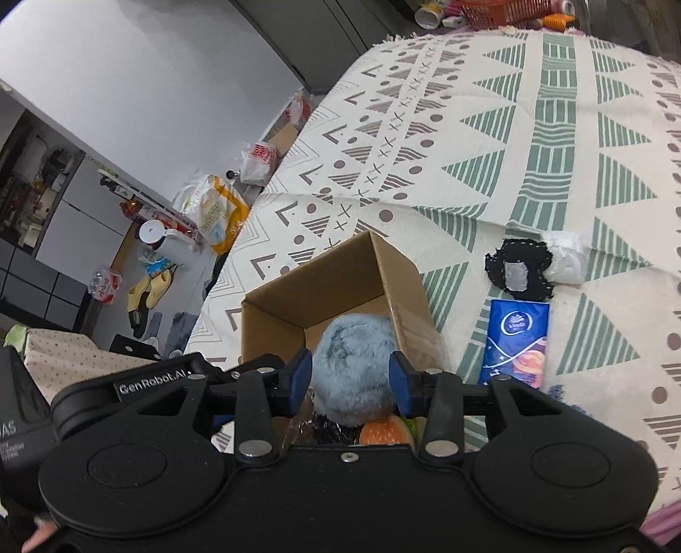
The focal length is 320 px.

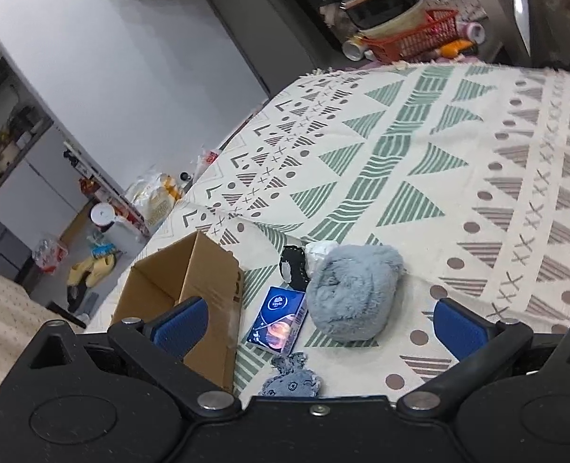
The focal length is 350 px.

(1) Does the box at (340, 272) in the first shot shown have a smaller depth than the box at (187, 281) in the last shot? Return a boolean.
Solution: true
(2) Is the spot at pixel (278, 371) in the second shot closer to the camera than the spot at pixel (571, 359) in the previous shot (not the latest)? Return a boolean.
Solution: false
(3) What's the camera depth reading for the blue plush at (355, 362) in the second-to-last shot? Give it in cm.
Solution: 22.6
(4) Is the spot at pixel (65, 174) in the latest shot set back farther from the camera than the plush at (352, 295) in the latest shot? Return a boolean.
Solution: true
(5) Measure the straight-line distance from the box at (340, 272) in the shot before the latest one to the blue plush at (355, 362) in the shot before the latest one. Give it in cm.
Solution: 8.8
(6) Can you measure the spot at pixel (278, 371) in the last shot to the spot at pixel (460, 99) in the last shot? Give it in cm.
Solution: 44.8
